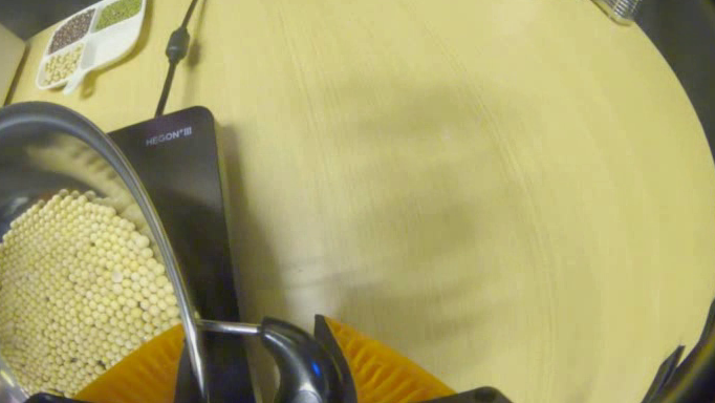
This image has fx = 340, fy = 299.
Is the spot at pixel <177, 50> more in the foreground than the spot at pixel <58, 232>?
no

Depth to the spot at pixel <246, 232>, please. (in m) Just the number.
0.200

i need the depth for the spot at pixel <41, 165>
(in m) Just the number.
0.139

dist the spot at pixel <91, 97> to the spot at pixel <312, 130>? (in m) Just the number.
0.218

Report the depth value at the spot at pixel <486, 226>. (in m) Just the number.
0.211

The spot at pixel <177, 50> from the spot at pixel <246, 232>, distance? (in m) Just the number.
0.181

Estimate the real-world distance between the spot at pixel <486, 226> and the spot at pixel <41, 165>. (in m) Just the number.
0.292

